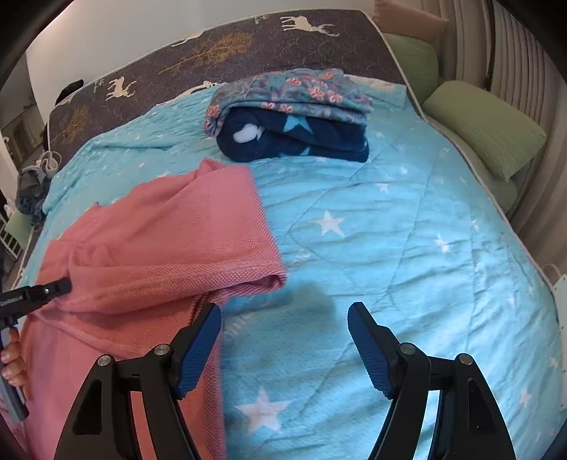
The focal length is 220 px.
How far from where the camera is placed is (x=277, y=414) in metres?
0.095

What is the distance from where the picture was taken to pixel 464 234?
0.704 ft

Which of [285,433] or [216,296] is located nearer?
[285,433]

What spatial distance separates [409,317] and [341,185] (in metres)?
0.155

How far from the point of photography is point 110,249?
0.572 feet

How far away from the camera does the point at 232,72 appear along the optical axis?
2.004 feet

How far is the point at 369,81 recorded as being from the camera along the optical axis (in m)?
0.556

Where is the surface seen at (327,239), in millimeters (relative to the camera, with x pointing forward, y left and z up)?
(176, -34, 7)

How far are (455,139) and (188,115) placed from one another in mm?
877

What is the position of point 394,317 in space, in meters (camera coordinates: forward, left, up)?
(0.135, -0.077, -0.048)

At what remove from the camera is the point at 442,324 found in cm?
13.1

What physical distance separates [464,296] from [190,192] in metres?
0.274

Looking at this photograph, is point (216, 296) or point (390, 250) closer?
point (216, 296)

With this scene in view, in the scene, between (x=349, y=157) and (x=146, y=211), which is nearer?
(x=146, y=211)

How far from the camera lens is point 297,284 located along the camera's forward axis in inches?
5.87

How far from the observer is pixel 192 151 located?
32.0 cm

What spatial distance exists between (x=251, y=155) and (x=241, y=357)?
22.9 centimetres

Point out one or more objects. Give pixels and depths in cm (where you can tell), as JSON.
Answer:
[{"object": "dark blue star blanket", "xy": [294, 142], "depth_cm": 24.6}, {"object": "floral cloth", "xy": [294, 92], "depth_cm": 19.2}, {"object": "dark deer-print mattress", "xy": [213, 46]}, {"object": "bedspread", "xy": [390, 230], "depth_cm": 19.0}]
